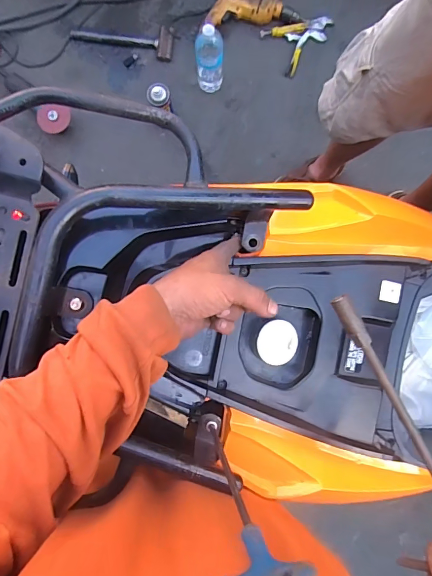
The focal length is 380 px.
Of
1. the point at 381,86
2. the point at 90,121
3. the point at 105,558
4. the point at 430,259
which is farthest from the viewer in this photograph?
the point at 90,121

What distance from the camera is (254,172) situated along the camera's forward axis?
1237 mm

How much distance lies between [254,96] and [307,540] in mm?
1192

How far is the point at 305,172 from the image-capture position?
1.138m

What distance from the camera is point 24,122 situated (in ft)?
3.713

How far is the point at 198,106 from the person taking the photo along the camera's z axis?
121.2 centimetres

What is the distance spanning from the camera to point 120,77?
3.952ft

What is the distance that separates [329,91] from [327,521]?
127.3 centimetres

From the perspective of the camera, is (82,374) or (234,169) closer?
(82,374)

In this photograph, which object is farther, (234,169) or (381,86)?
(234,169)

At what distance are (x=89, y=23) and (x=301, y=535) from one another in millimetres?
1401

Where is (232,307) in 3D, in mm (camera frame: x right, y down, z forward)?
(15, 19, 360)

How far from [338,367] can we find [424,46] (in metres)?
0.428

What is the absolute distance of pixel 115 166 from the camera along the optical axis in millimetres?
1206

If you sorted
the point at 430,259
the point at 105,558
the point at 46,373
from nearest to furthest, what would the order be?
the point at 105,558
the point at 46,373
the point at 430,259

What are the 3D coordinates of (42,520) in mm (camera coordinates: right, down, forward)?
(-123, 164, 272)

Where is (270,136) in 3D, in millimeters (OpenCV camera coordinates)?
(176, -485, 1231)

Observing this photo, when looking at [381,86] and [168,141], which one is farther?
[168,141]

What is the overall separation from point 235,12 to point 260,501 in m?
1.271

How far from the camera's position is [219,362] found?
0.432m

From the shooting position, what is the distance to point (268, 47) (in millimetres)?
1174

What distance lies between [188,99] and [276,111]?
281 millimetres

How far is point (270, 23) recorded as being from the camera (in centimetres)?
115.3
